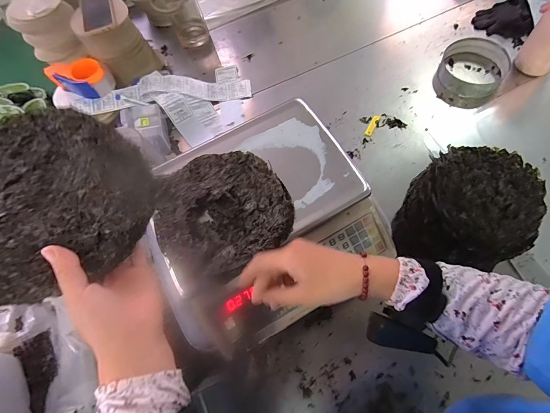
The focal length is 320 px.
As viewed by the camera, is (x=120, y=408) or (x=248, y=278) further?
(x=248, y=278)

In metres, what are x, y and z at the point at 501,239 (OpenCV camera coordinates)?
(0.365, 0.053, 0.484)

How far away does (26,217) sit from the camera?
33.0 centimetres

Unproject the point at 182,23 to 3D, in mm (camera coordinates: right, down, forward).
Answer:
(-308, -624, 1108)

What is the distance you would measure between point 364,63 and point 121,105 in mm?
744

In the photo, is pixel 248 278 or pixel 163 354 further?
pixel 248 278

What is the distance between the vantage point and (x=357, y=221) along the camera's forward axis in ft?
1.692

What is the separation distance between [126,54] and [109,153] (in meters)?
0.738

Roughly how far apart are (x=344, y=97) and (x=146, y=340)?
2.833 feet

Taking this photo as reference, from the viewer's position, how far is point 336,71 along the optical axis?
989 mm

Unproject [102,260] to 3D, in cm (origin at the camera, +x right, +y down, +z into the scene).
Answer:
(-16.5, 5.2, 32.7)

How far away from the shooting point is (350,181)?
1.635 feet

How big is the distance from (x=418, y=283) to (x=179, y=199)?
367 mm

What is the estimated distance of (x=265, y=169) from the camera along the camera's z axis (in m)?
0.505

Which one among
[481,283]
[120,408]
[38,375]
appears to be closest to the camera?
[120,408]

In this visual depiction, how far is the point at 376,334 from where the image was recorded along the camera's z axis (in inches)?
13.08

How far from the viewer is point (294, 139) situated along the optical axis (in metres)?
0.542

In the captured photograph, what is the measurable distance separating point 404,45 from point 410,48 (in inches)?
0.89

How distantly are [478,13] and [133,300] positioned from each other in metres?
1.328

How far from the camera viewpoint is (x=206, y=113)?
96.7 centimetres

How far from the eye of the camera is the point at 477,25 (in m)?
1.012

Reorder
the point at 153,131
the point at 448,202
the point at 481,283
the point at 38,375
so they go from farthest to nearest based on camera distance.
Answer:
1. the point at 153,131
2. the point at 38,375
3. the point at 448,202
4. the point at 481,283

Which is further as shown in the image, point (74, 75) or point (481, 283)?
point (74, 75)
